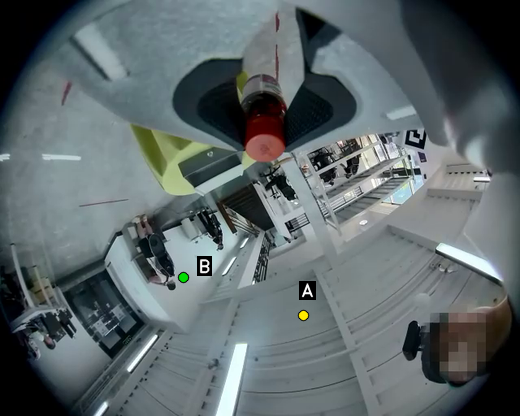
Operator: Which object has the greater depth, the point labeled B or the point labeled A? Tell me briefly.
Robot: The point labeled B, it's more distant.
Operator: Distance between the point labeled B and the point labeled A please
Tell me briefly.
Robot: Straight line: 310 cm.
